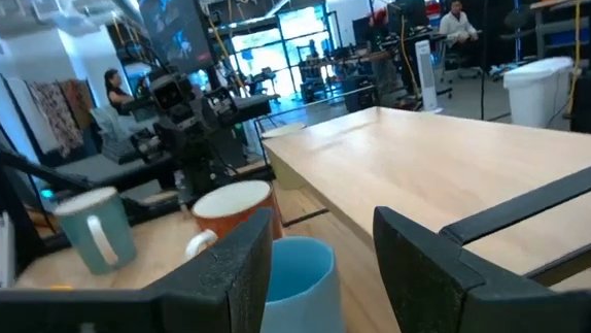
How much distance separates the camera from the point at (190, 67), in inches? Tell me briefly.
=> Measured from the camera, the point at (190, 67) is 46.3 in away.
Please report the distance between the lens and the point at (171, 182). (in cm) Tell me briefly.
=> The point at (171, 182) sits 101.1 cm from the camera.
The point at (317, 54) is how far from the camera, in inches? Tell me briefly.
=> The range from the camera to the point at (317, 54) is 189.5 in.
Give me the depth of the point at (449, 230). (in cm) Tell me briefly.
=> The range from the camera to the point at (449, 230) is 12.3 cm.
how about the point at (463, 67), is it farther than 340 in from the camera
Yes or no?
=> no
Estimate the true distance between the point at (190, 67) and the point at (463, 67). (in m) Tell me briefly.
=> The straight-line distance between the point at (190, 67) and the point at (463, 67) is 4.120 m.
